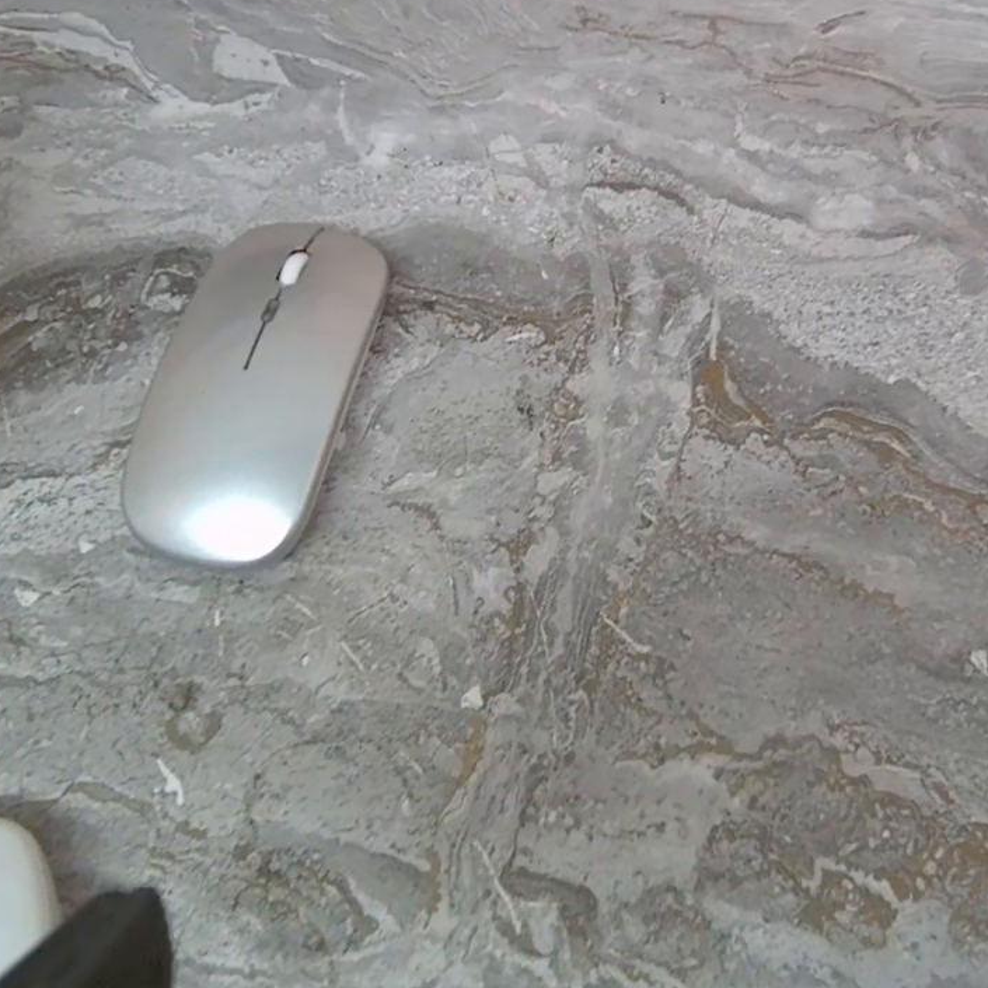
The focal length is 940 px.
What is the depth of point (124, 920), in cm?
8.9
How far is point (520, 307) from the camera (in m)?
0.323
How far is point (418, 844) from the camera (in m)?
0.246
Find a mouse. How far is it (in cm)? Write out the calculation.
Position in the image: (250, 395)
Edge pixels: (192, 561), (307, 224)
Apparent span = sqrt((307 - 192)**2 + (561 - 224)**2) = 356 px
Actual span ~ 10.8 cm
Depth = focal length * actual span / apparent span = 940 * 10.8 / 356 = 28.5 cm
